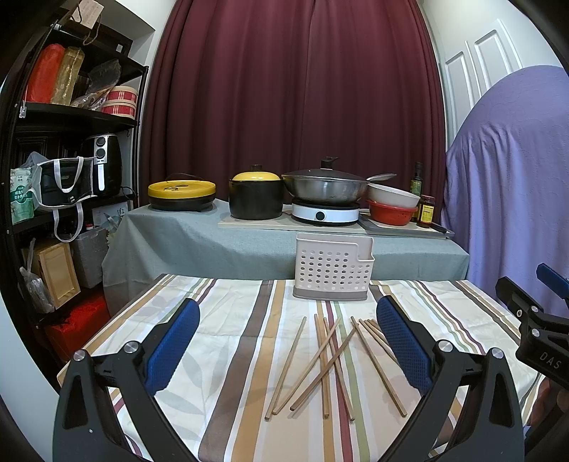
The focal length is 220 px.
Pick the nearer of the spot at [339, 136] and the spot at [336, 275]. spot at [336, 275]
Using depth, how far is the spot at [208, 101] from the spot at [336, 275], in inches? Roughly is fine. 44
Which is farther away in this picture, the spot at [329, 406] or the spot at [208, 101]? spot at [208, 101]
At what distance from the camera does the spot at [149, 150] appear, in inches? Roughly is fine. 39
